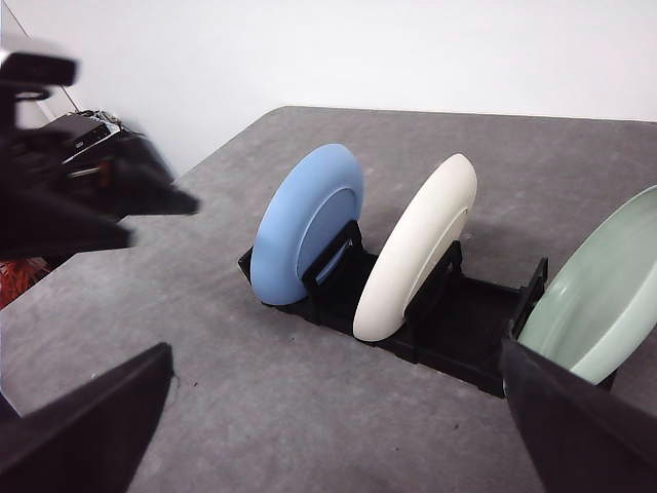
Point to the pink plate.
There isn't a pink plate in this view.

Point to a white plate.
(417, 247)

